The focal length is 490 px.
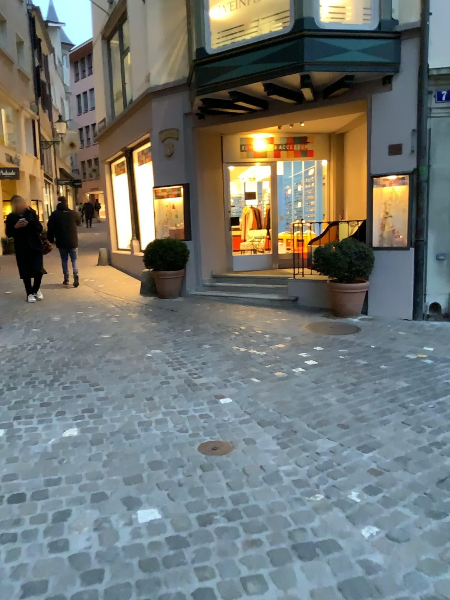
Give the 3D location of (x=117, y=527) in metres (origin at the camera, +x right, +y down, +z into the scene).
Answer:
(-0.46, 1.01, 2.12)

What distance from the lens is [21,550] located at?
196 cm

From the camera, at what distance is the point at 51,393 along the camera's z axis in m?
3.77

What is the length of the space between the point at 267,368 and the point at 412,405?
1.33 metres

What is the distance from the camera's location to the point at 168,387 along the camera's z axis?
3.94 metres

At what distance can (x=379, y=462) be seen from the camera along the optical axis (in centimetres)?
269

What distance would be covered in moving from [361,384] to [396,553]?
2095 millimetres

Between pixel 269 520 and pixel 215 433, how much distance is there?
947 millimetres

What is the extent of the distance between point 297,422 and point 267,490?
0.88m

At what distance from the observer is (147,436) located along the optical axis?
3.03m

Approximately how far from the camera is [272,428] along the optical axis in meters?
3.14

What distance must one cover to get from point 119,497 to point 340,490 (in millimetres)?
1068

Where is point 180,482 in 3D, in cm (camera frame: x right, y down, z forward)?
(-22, 96, 249)

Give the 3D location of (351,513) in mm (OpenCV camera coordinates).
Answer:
(574, 989, 2213)

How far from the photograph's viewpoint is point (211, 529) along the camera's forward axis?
211cm

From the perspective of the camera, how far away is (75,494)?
2365mm

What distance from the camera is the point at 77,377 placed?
416 cm
